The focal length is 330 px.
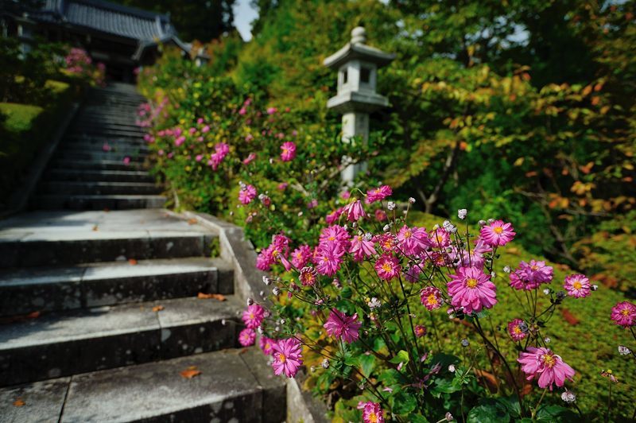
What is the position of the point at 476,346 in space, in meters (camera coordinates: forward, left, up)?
(1.83, -0.89, -0.76)

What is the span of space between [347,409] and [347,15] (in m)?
6.83

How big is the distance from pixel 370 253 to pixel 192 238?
2245 millimetres

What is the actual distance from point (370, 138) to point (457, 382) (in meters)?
2.47

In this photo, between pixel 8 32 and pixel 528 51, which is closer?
pixel 528 51

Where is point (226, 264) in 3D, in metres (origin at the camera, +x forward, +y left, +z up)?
(2.86, 0.81, -0.46)

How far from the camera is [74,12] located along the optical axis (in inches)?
873

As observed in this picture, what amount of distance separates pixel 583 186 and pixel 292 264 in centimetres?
417

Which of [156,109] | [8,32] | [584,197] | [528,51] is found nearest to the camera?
[584,197]

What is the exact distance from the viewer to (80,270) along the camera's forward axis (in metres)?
2.49

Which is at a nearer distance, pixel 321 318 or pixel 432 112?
pixel 321 318

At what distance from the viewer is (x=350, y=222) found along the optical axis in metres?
1.51

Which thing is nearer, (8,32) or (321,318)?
(321,318)

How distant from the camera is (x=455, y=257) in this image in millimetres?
1250

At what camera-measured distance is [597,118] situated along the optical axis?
4508 millimetres

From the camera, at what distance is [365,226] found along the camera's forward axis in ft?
6.55

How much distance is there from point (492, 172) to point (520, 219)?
96cm

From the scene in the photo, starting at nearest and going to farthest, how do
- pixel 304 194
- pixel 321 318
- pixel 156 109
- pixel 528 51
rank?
pixel 321 318
pixel 304 194
pixel 528 51
pixel 156 109

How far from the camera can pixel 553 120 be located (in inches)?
208

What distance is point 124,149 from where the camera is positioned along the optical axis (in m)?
6.66

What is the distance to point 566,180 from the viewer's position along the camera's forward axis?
17.5 feet

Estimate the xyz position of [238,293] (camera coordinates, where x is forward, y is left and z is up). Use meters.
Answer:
(2.66, 0.65, -0.67)

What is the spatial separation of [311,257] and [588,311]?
2148mm
